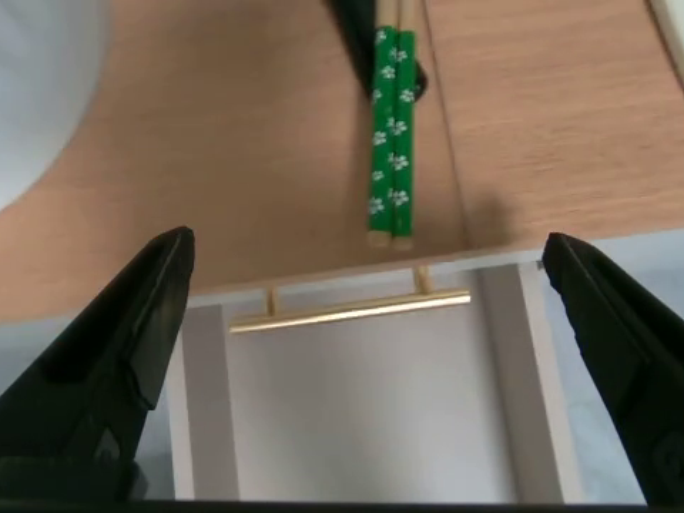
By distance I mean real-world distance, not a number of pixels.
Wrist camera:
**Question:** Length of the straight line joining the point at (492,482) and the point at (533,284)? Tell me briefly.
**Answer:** Close to 25.3cm.

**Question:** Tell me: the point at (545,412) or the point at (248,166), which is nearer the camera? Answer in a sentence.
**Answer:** The point at (248,166) is nearer the lens.

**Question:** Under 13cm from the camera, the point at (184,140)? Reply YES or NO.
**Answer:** NO.

